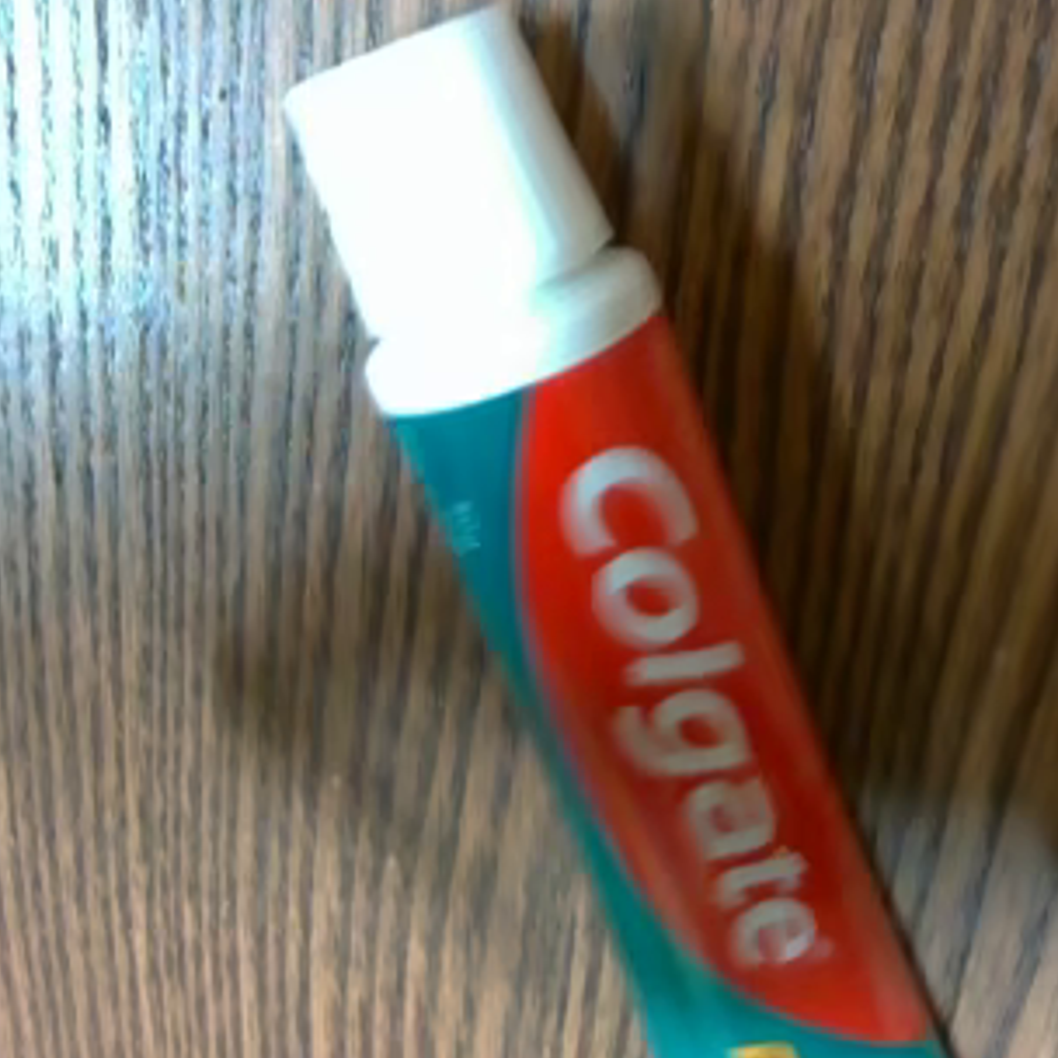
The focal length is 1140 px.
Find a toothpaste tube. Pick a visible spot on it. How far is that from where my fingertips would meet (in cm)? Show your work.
Where the fingertips would meet: pixel (526, 845), depth ≈ 9.5 cm
Toothpaste tube: pixel (523, 370), depth ≈ 8.2 cm
Forward = object depth - fingertip depth = 8.2 - 9.5 = -1.3 cm
Right of the fingertips ≈ 0.0 cm
Down from the fingertips ≈ -3.9 cm
Total distance = sqrt(forward^2 + right^2 + down^2) = sqrt((-1.3)^2 + 0.0^2 + (-3.9)^2) = 4.1 cm
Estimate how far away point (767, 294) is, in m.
0.090
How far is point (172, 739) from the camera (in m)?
0.117
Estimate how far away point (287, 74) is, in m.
0.091
